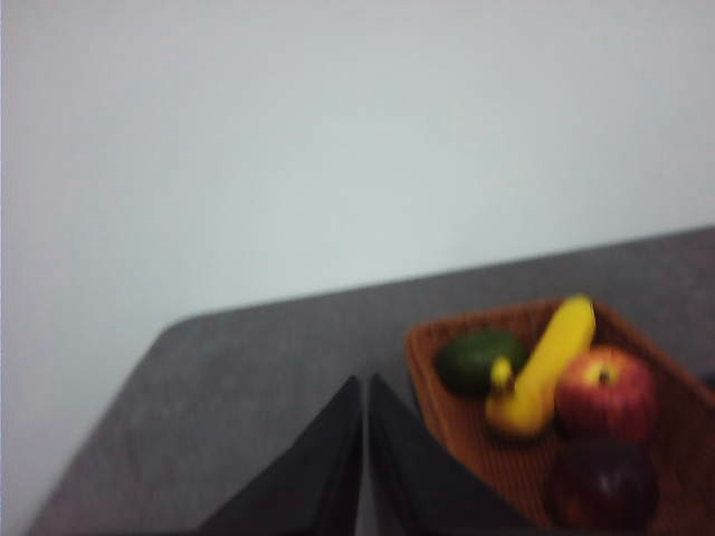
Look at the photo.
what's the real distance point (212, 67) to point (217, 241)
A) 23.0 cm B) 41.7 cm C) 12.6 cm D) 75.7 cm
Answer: A
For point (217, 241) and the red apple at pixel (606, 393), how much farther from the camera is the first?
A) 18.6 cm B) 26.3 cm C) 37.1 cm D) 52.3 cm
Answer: C
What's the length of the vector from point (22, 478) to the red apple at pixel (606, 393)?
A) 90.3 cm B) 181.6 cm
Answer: A
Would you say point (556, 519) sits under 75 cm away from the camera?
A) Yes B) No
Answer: A
